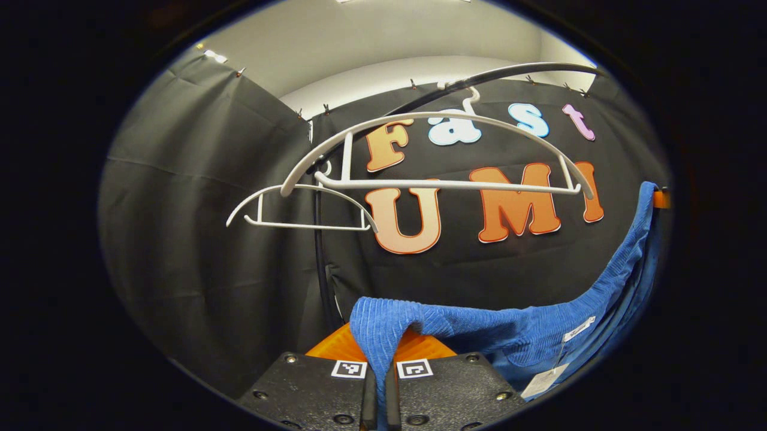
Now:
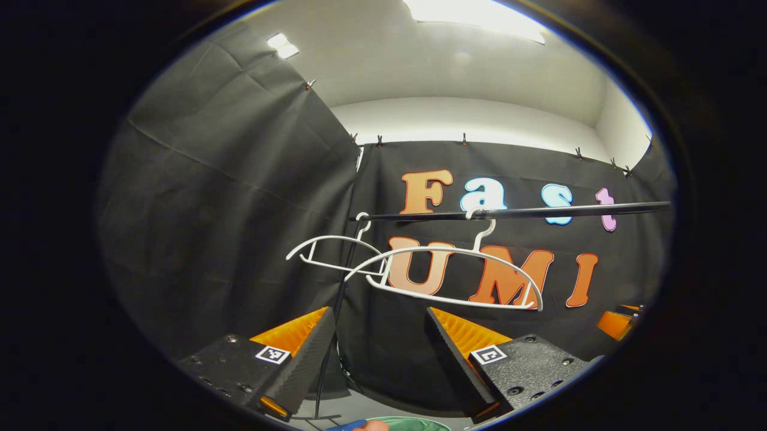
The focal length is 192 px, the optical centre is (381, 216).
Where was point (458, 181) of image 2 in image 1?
[419, 118]
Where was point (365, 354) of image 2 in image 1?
hidden
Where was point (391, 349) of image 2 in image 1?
hidden
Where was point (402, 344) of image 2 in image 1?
hidden
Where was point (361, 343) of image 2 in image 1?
hidden
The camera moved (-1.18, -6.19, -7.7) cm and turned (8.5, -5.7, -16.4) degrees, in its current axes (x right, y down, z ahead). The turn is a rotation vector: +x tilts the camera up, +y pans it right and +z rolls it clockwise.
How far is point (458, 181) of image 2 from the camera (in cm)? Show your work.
Same point in image 1: (419, 118)
Lens distortion: too large to triangulate
Depth by eye ~ 64.0 cm
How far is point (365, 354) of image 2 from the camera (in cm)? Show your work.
Same point in image 1: hidden, so can't triangulate
Depth by eye ~ 52.0 cm
